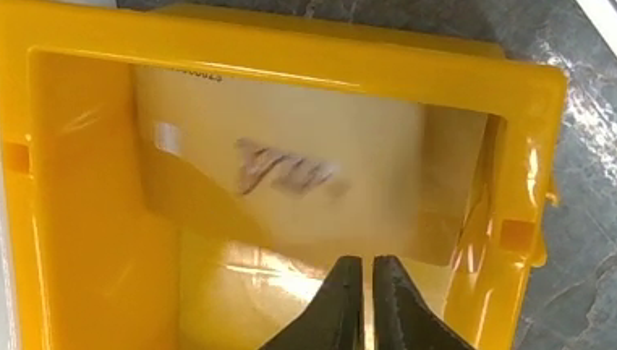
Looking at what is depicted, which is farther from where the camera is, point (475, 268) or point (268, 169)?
point (268, 169)

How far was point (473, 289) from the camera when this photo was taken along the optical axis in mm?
153

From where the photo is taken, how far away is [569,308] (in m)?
0.23

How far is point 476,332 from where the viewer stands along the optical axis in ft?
0.50

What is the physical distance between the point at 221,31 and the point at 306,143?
43 millimetres

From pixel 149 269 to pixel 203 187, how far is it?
0.147 feet

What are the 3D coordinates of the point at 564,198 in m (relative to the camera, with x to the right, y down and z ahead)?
(0.082, 0.007, 0.216)

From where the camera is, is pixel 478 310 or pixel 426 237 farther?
pixel 426 237

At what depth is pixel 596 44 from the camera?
198mm

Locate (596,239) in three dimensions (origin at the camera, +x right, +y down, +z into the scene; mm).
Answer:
(93, 21, 218)

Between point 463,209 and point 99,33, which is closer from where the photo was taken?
point 99,33

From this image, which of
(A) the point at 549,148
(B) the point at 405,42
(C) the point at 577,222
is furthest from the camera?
(C) the point at 577,222

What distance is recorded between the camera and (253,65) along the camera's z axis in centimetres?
14.4

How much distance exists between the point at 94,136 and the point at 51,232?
0.03m

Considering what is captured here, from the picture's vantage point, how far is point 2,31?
15.0 centimetres

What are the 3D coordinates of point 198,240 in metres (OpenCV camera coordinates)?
(-0.038, 0.023, 0.249)

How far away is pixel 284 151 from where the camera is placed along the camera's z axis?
180 mm

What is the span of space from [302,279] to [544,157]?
0.410 feet

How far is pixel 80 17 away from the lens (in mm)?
147

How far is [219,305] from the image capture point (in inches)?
10.09

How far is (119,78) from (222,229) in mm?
50

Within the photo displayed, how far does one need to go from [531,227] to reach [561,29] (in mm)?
83

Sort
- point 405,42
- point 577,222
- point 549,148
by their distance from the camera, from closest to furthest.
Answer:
point 549,148 → point 405,42 → point 577,222
